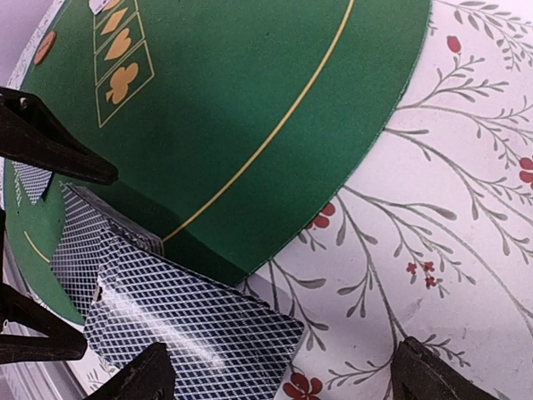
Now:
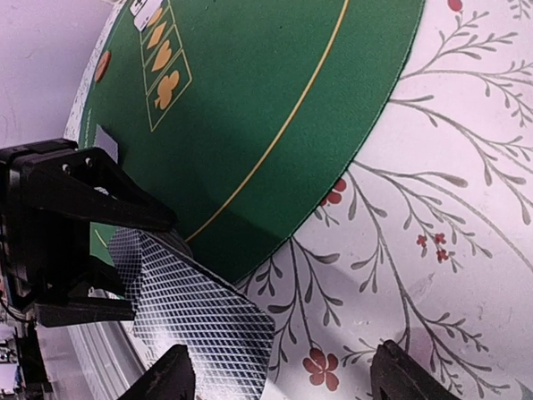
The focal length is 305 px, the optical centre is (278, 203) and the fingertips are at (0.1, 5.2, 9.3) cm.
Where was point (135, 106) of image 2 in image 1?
[81, 97]
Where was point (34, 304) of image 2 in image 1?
out of view
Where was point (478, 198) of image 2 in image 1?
[465, 230]
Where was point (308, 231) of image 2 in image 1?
[291, 254]
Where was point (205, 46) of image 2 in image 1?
[173, 41]
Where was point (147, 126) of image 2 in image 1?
[94, 121]
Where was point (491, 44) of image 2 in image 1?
[484, 89]
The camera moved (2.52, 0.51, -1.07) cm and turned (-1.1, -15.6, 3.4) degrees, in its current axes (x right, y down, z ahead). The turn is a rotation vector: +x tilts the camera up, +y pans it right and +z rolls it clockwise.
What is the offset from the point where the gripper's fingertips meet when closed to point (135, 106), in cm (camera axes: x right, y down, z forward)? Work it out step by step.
Same point in image 1: (81, 97)
Lens distortion: too large to triangulate
Depth ≈ 24.7 cm
Right of the camera ≈ -13.0 cm
Down from the camera ≈ -8.7 cm
From the fingertips = (right, down, depth) − fingertips = (-13.0, -8.7, 24.7) − (0.1, 5.2, 9.3) = (-13.1, -13.9, 15.4) cm
Would the fingertips close on that exact spot? no
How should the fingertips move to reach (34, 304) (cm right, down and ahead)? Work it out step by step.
Same point in image 1: out of view, so can't triangulate
Depth ≈ 13.9 cm
Right of the camera ≈ -15.1 cm
Down from the camera ≈ 6.3 cm
From the fingertips = (right, down, depth) − fingertips = (-15.1, 6.3, 13.9) − (0.1, 5.2, 9.3) = (-15.2, 1.1, 4.6) cm
Would the fingertips close on that exact spot? no
